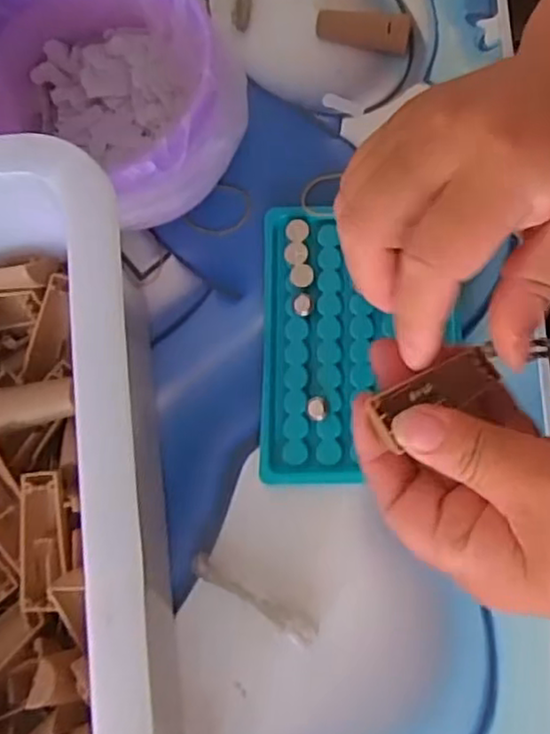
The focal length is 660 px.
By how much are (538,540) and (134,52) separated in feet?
0.907

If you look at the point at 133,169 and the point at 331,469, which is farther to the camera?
the point at 331,469

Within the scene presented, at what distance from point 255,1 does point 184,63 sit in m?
0.076

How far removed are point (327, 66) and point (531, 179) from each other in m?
0.192

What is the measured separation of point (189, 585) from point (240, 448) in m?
0.063

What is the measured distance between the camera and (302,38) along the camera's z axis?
340 millimetres

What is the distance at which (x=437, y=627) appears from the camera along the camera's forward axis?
0.984 ft

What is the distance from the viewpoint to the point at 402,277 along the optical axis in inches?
7.88

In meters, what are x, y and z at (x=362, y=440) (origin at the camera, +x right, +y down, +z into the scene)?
(0.033, 0.026, 0.245)

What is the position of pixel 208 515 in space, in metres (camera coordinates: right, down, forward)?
(-0.028, 0.066, 0.327)

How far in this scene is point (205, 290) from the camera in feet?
1.101

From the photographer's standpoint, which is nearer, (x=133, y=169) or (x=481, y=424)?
(x=481, y=424)

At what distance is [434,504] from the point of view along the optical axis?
0.761 feet

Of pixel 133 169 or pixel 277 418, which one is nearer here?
pixel 133 169

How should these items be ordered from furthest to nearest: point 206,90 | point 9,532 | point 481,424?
point 9,532 > point 206,90 > point 481,424

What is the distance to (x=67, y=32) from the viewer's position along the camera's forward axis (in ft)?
1.032

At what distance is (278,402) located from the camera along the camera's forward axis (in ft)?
1.063

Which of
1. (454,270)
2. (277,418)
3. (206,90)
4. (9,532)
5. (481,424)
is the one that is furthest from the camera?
(277,418)

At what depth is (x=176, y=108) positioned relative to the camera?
1.015 ft

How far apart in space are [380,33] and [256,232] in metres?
0.127

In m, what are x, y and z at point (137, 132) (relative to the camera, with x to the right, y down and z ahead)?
(-0.066, -0.115, 0.324)

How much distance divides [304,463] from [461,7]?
253 millimetres

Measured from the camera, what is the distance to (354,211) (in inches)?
8.12
